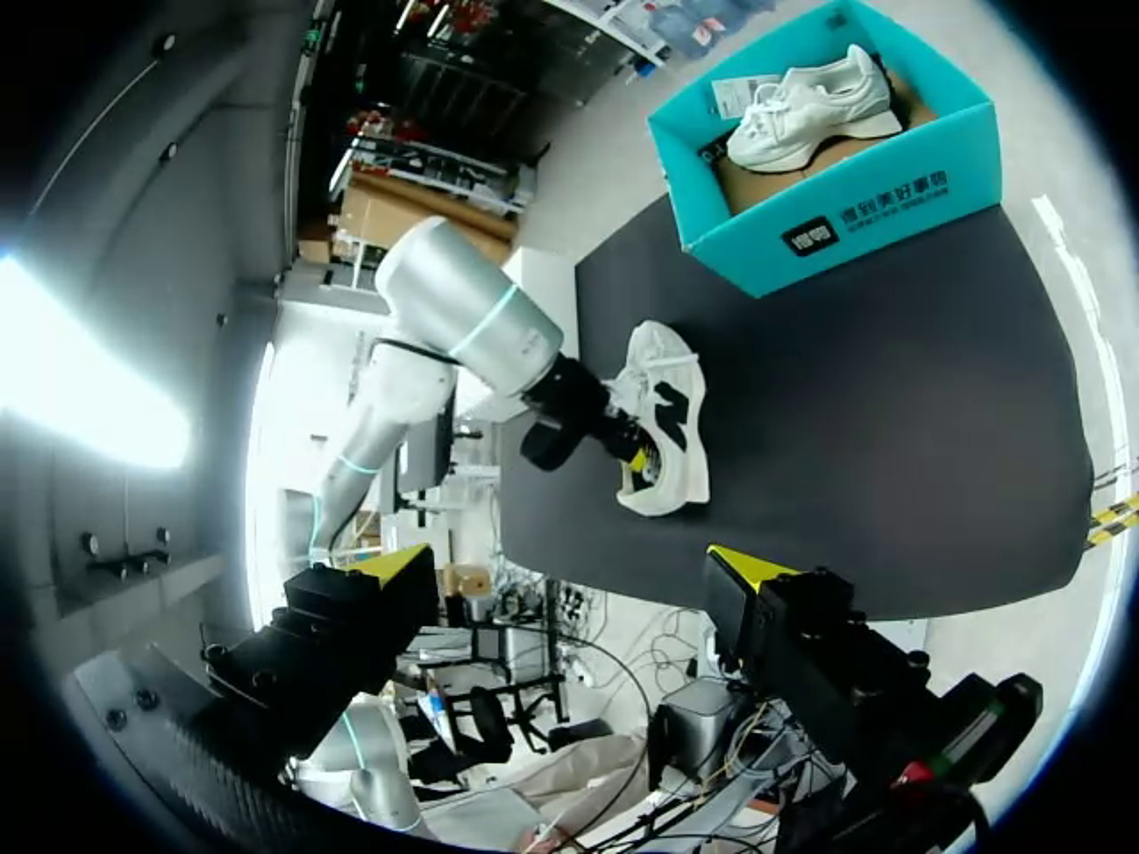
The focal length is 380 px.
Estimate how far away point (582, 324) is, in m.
0.79
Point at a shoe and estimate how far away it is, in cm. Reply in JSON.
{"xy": [659, 386], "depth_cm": 49.6}
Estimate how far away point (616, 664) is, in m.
1.57
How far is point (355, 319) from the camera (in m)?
4.35
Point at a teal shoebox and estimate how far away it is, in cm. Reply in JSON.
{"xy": [844, 194], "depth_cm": 23.4}
